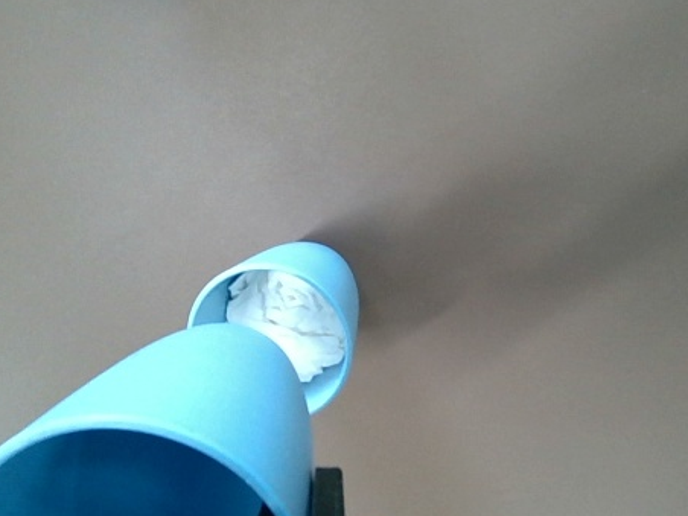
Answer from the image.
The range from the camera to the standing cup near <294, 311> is 32 cm.
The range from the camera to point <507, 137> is 34 cm.
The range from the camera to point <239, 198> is 37 cm.
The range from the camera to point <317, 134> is 35 cm.
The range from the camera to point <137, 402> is 12 cm.
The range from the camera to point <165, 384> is 13 cm.
